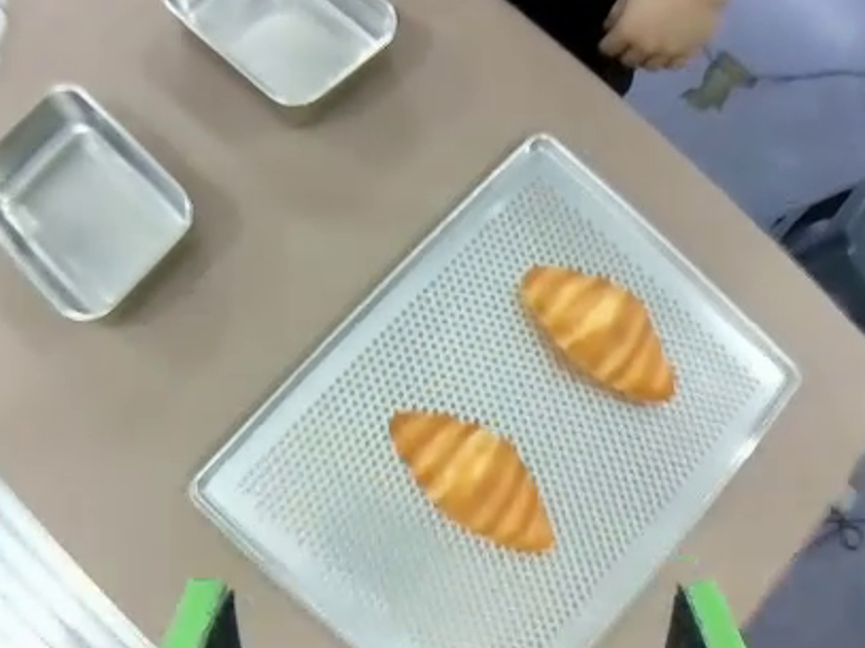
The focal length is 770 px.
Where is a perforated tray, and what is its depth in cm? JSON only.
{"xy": [479, 627], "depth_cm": 56.1}
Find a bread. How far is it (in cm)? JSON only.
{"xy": [472, 474], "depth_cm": 53.1}
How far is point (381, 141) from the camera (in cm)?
61.2
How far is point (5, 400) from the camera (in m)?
0.545
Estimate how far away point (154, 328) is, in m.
0.569
